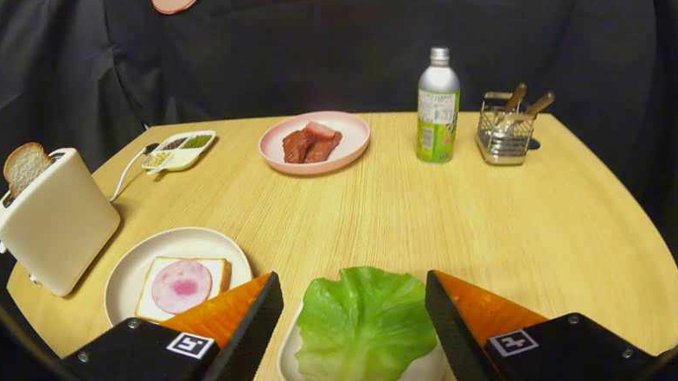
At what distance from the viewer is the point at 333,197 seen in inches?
16.14

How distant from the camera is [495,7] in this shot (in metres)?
0.442

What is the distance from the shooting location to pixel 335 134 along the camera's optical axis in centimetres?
51.9

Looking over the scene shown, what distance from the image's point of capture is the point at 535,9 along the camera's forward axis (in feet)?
1.349

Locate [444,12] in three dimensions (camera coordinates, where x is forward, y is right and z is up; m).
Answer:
(0.487, 0.236, 0.457)

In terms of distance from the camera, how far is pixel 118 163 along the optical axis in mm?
598

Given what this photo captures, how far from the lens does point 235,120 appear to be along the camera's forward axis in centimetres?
72.1

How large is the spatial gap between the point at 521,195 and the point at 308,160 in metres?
0.340

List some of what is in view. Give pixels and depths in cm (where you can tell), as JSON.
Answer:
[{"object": "bread slice", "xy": [24, 166]}, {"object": "pale wooden counter", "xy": [487, 228], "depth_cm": 31.5}, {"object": "cream toaster", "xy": [59, 224]}, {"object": "green leafy lettuce", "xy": [361, 332]}, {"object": "white plate", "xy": [128, 276]}]

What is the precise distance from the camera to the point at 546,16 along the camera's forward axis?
0.413 m

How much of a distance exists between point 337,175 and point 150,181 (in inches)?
15.71

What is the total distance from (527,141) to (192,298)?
1.681 feet

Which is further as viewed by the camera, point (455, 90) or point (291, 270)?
point (455, 90)

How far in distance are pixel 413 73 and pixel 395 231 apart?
1.593 ft

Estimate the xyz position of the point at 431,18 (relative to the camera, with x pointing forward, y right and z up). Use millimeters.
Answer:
(506, 208, 444)

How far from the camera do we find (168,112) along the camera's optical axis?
956 mm

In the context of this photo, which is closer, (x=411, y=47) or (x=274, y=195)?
(x=274, y=195)

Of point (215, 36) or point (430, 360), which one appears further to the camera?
point (215, 36)
